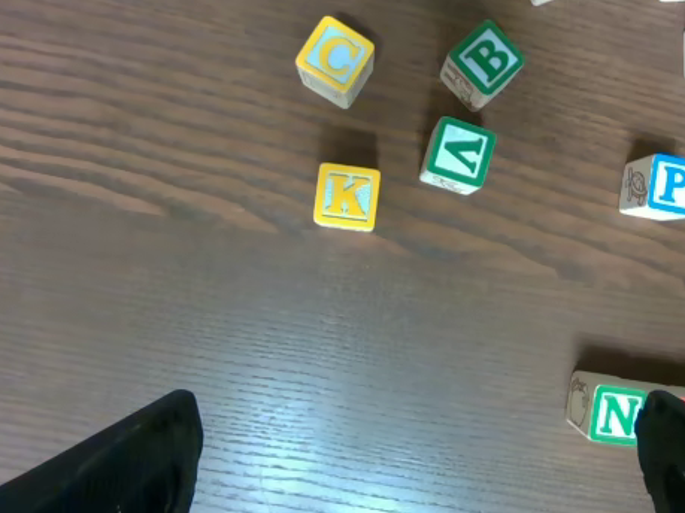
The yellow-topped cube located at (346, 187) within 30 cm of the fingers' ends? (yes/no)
Yes.
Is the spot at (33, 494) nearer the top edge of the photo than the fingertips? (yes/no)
No.
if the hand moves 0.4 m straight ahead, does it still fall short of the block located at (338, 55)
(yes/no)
No.
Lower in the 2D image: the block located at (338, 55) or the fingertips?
The fingertips.
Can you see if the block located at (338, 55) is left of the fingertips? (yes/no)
Yes.
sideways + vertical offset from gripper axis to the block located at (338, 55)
3.8 cm to the left; 5.2 cm up.
